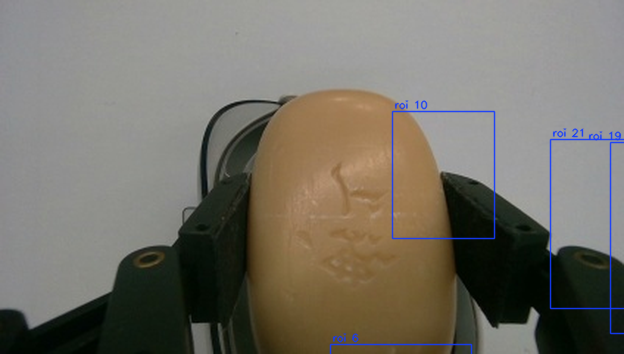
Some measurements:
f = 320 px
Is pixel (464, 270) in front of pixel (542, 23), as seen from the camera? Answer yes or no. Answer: Yes
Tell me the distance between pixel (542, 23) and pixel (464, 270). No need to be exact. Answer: About 10 in
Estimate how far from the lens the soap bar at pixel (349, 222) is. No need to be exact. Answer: About 3 in
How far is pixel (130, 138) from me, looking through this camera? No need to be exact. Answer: About 7 in
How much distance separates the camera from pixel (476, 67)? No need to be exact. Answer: About 9 in
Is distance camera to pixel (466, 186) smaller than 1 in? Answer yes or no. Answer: No
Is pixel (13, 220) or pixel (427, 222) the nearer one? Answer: Pixel (427, 222)
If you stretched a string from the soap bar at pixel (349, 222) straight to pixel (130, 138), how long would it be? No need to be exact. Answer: About 6 in
